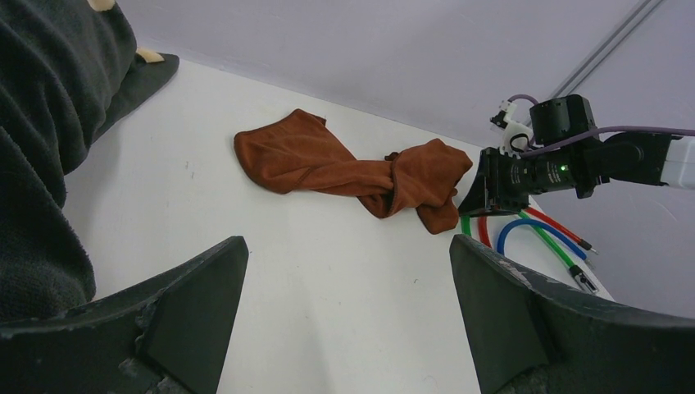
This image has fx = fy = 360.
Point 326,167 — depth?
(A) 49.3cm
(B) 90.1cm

(A) 49.3cm

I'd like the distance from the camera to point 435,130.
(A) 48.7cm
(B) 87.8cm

(B) 87.8cm

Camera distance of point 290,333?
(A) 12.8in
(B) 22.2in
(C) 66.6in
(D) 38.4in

(A) 12.8in

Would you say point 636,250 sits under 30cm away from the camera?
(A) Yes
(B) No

(B) No

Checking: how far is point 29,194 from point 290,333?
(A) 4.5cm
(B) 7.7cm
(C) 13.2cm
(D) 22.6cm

(D) 22.6cm

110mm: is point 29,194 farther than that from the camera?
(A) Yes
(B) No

(A) Yes

